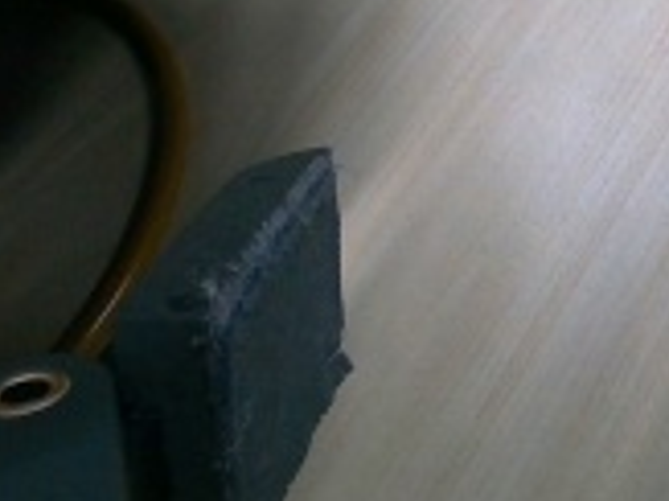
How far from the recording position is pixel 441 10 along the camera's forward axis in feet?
0.663

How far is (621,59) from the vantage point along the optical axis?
17.9 centimetres

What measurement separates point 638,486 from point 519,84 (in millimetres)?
87

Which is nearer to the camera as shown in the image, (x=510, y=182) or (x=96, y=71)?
(x=510, y=182)

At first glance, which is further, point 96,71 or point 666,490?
point 96,71

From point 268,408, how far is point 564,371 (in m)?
0.078

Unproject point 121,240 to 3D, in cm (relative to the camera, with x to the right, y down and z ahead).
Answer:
(-4.0, -0.3, 18.6)

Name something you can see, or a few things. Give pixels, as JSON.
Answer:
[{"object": "thin orange-brown wire", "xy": [158, 158]}]

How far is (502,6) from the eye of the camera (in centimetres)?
19.7

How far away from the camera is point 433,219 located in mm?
172

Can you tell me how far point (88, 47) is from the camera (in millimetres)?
227

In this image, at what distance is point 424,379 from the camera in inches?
6.12

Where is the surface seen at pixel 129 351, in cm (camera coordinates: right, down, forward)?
(-1.5, 0.7, 7.5)

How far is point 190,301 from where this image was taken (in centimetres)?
7.4

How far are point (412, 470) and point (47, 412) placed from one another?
0.287ft

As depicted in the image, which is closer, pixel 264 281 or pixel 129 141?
pixel 264 281

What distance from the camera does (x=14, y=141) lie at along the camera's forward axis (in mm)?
216

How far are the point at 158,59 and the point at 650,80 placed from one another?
0.110 m
